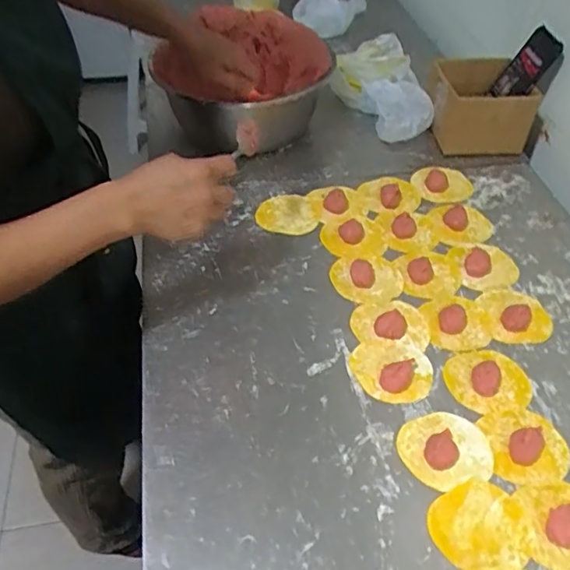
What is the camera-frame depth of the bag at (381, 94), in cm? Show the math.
Edge pixels: (361, 43), (409, 140)
True size across the line of sight: about 18.2 cm
Size in the image = sqrt((409 - 361)^2 + (140 - 43)^2) = 108 px
Focal length: about 560 px
Distance from the camera = focal length * true size / size in the image = 560 * 18.2 / 108 = 94.4 cm
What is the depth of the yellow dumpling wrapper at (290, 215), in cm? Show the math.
Edge pixels: (254, 219), (318, 219)
True size across the line of sight: about 8.9 cm
Size in the image = 318 - 254 = 64 px
Distance from the camera = focal length * true size / size in the image = 560 * 8.9 / 64 = 77.9 cm
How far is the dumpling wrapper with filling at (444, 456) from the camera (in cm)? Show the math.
Edge pixels: (397, 451), (492, 451)
True size across the line of sight: about 9.4 cm
Size in the image = 492 - 397 = 95 px
Distance from the camera = focal length * true size / size in the image = 560 * 9.4 / 95 = 55.4 cm
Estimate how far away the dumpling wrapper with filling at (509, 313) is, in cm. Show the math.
Edge pixels: (476, 299), (551, 335)
True size across the line of sight: about 10.0 cm
Size in the image = sqrt((551 - 476)^2 + (335 - 299)^2) = 83 px
Distance from the camera = focal length * true size / size in the image = 560 * 10.0 / 83 = 67.5 cm
